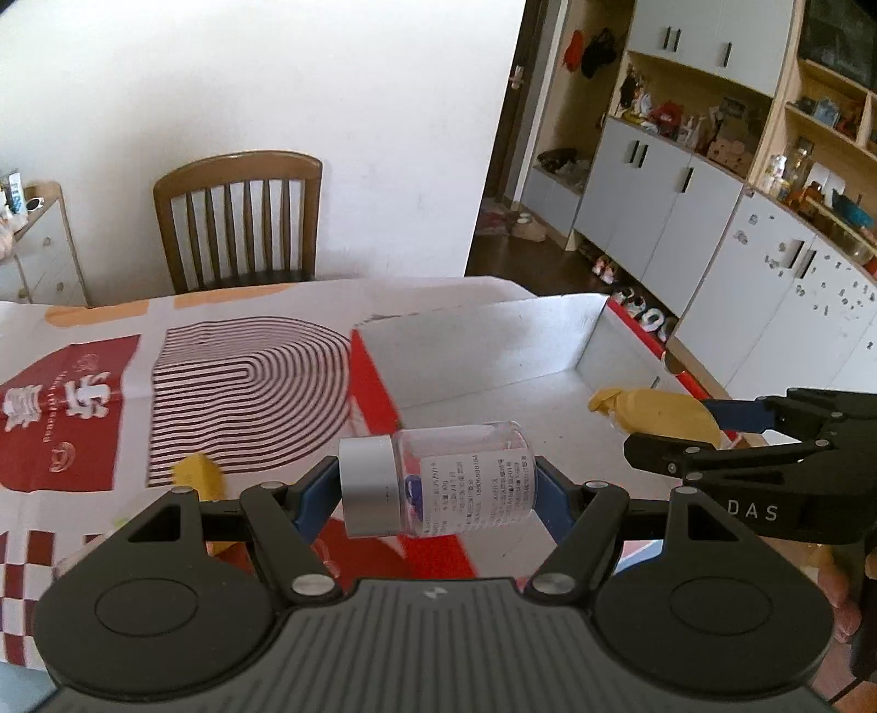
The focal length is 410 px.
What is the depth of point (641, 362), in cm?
38.1
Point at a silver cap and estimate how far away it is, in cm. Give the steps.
Location: (366, 461)
Edges: (341, 488), (399, 484)
Size in pixels = sqrt((399 - 341)^2 + (488 - 484)^2) = 58 px
True size ≈ 1.8 cm
Distance = focal length * true size / size in pixels = 410 * 1.8 / 58 = 12.7 cm
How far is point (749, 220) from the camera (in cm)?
134.7
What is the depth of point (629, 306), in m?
2.088
